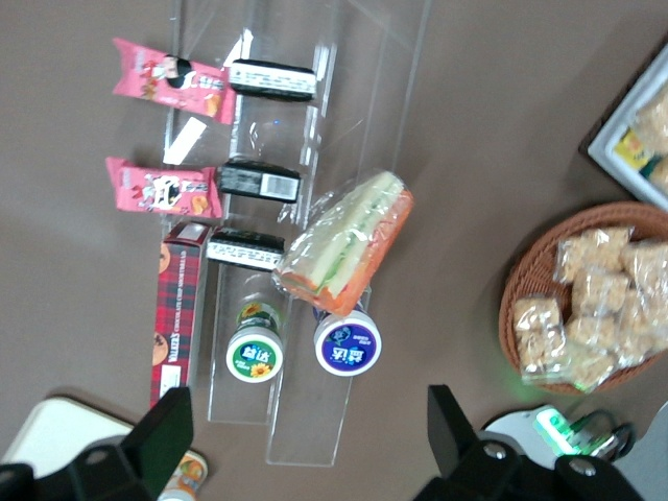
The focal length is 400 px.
Compute the depth of the spot at (50, 362) in camera coordinates. Measure in inches.
Answer:
Around 21.9 inches.
Estimate how far from the lens the blue-lidded cup at (348, 343) is. Measure in inches.
Answer:
Around 12.9 inches.
How far is the spot at (96, 377) from me, looking through this camera (inches)?
Answer:
Around 22.4 inches.
What's the range from the camera to the tray at (41, 428) (inches)?
Answer:
Around 23.0 inches.
distance camera the spot at (100, 232)
Measure in inches.
Answer:
Around 20.0 inches.
In this picture, how far from the camera is the sandwich at (350, 245) (inches)?
Answer:
Around 12.0 inches.
